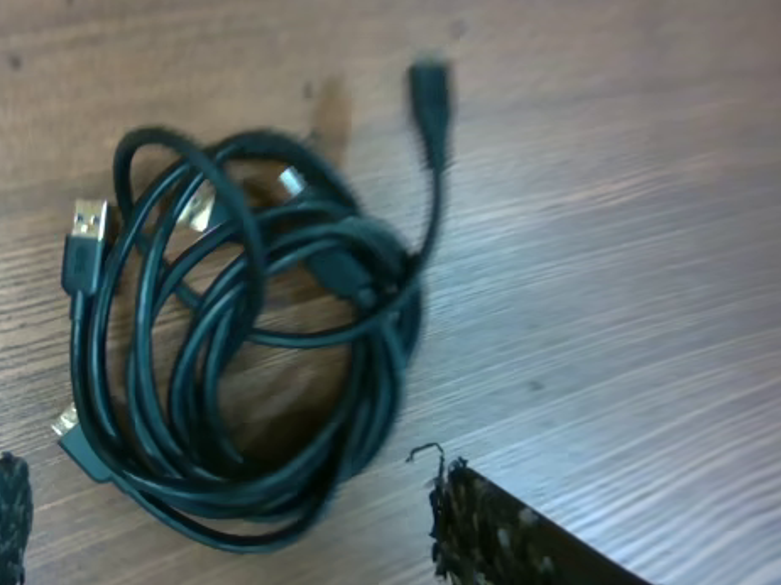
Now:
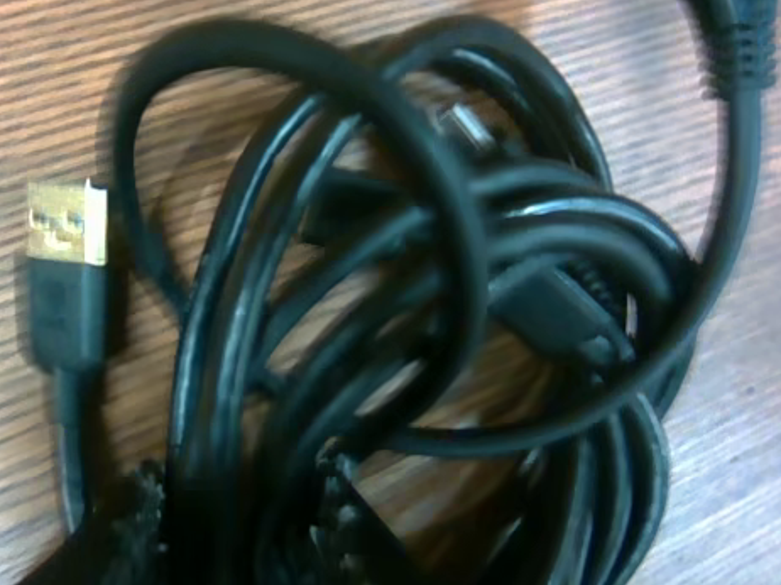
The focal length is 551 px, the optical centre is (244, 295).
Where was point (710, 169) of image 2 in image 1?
[467, 210]
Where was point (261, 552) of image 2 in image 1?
[181, 377]
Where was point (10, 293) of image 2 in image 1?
[61, 245]
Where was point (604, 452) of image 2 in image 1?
[379, 352]
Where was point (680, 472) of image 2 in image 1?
[458, 395]
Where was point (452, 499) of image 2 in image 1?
[303, 389]
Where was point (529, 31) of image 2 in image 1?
[349, 127]
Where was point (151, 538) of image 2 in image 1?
on the gripper
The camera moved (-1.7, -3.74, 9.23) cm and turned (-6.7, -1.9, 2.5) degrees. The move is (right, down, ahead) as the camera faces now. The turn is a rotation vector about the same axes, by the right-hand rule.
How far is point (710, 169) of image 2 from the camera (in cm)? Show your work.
Same point in image 1: (467, 210)
Lens distortion: small
With the camera's turn undone = (467, 210) rotated by (6.7, 1.9, -2.5) degrees = (489, 130)
Disparity in x = 489 - 710 = -221 px
Pixels from centre = 489 - 244 = 245 px
Depth = (focal length * move right - pixels from centre * move ahead) / disparity = (551 * (-1.7) - 245 * 9.23) / (-221) = (-936.7 - 2261.35) / (-221) = -3198.05 / (-221) = 14.5 cm
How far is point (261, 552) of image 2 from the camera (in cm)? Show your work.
Same point in image 1: (181, 377)
Lens distortion: small
With the camera's turn undone = (181, 377) rotated by (6.7, 1.9, -2.5) degrees = (202, 314)
Disparity in y = 314 - 552 = -238 px
Pixels from centre = 314 - 295 = 19 px
Depth = (focal length * move down - pixels from centre * move ahead) / disparity = (551 * (-3.74) - 19 * 9.23) / (-238) = (-2060.74 - 175.37) / (-238) = -2236.11 / (-238) = 9.4 cm
